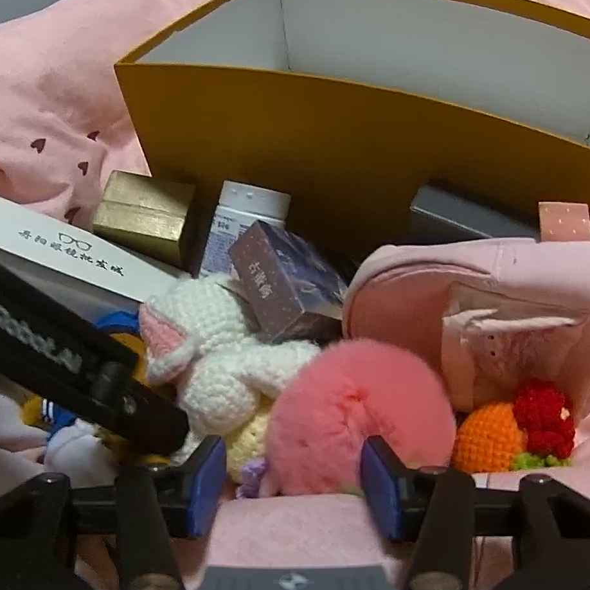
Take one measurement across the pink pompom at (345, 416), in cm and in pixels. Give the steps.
True size: about 7.0 cm
Endpoints: (270, 420), (451, 411)
Size in the image = sqrt((451 - 270)^2 + (420 - 411)^2) = 181 px
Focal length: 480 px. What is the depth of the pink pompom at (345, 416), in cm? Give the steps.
Depth = focal length * true size / size in the image = 480 * 7.0 / 181 = 18.6 cm
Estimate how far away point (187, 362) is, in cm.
21.0
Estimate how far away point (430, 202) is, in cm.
20.0
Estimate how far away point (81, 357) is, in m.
0.119
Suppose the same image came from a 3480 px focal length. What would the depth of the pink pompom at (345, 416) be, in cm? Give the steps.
Depth = focal length * true size / size in the image = 3480 * 7.0 / 181 = 134.6 cm
